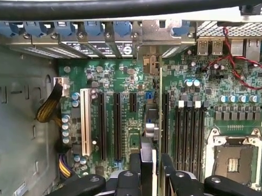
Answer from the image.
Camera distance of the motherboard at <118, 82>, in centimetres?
Roughly 26.8cm.

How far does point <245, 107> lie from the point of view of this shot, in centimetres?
Maybe 26.6cm.

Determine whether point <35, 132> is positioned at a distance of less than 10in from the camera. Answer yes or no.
yes

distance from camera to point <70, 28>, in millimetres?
I'd estimate 143mm.

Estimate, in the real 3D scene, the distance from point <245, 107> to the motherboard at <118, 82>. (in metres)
0.170m or so.

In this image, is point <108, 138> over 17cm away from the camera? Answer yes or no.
yes

